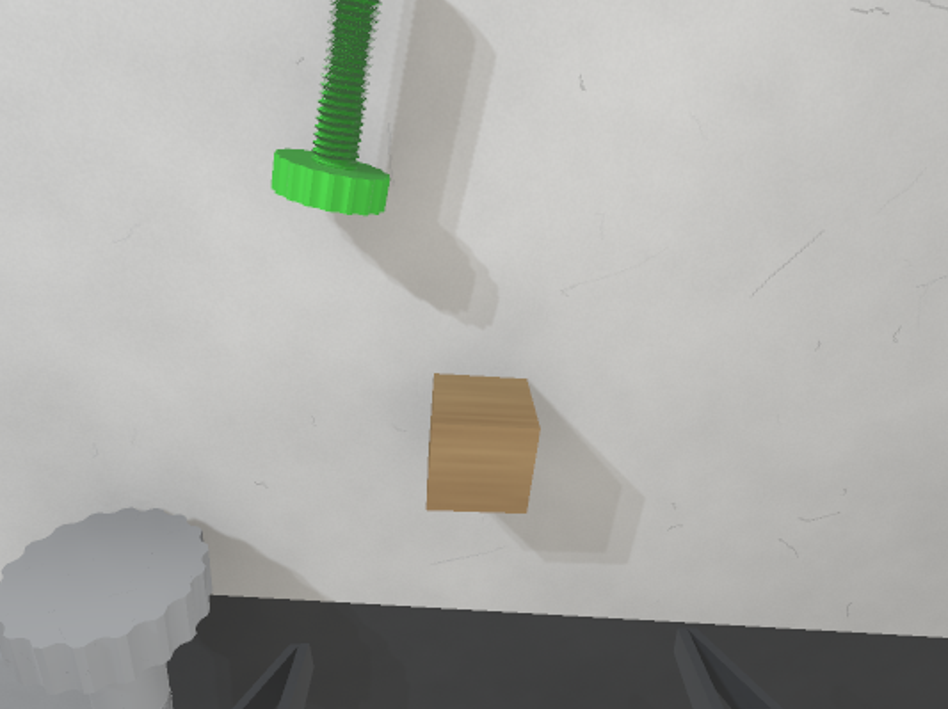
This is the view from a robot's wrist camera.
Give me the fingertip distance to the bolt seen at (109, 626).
99 mm

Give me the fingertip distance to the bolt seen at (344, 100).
106 mm

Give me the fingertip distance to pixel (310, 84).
120 mm

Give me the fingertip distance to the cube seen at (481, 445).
50 mm

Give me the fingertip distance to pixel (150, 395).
116 mm

